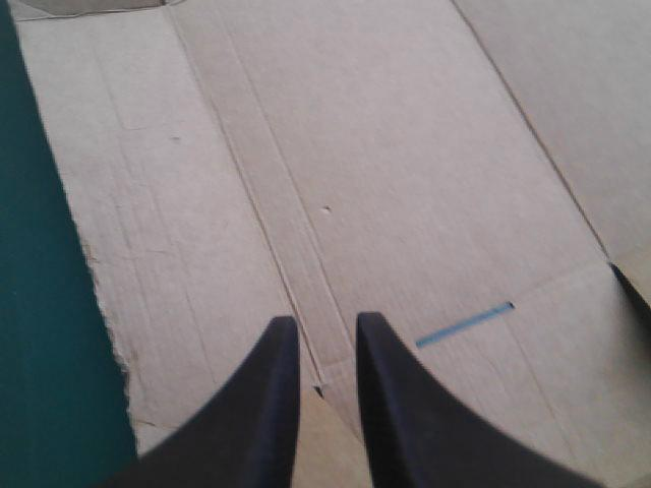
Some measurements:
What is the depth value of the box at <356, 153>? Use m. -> 0.315 metres
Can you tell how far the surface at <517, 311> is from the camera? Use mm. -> 281 millimetres
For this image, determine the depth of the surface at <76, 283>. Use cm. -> 30.7 centimetres
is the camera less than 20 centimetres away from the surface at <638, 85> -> no
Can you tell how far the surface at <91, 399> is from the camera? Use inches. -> 11.3 inches
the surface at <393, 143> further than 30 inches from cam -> no
